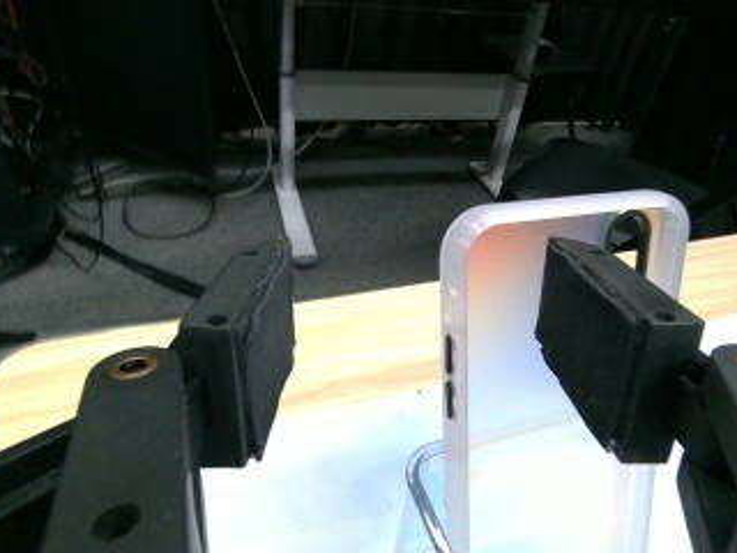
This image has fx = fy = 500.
Pixel (620,47) is how far from the camera? Roughly is fine. Use a full sentence.

The distance between the lens and pixel (620,47) is 2.1 meters.

Pixel (590,54) is how far from the camera? Roughly is fine. Use a full sentence.

The distance between the lens and pixel (590,54) is 2.1 meters.

Pixel (95,215) is how far from the camera? Roughly is fine. Use a full sentence.

The distance between the lens and pixel (95,215) is 1.5 meters.

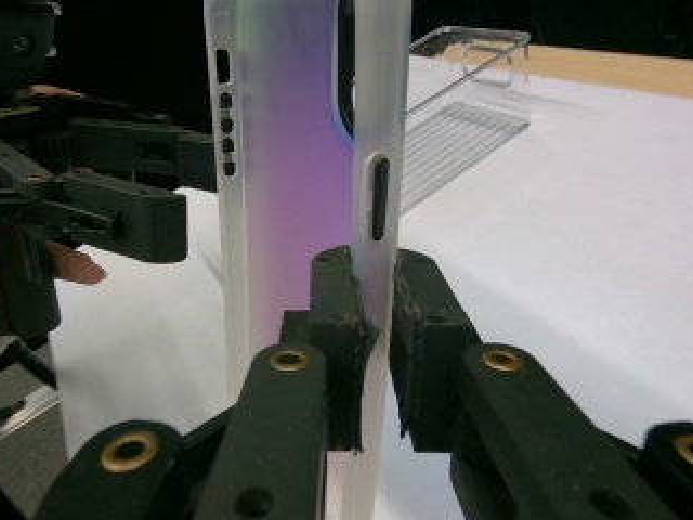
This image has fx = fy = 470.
Pixel (522,274) is how far from the camera? Roughly is fine. Use a full sentence.

The distance between the lens and pixel (522,274) is 0.3 meters.

Pixel (514,308) is how far from the camera? Roughly is fine. Use a full sentence.

The distance between the lens and pixel (514,308) is 0.3 meters.

Pixel (583,133) is how far from the camera? Roughly is fine. Use a full sentence.

The distance between the lens and pixel (583,133) is 0.4 meters.

